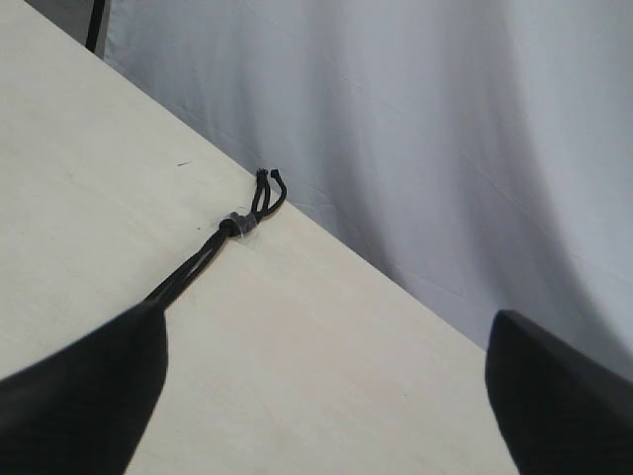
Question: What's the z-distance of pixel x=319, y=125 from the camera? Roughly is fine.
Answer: 94 cm.

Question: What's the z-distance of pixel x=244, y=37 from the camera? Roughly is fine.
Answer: 94 cm.

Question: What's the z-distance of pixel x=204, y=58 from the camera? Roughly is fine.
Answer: 101 cm.

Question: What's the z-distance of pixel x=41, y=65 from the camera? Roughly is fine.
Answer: 67 cm.

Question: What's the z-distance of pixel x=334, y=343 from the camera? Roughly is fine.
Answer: 54 cm.

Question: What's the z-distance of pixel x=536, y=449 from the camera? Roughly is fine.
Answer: 10 cm.

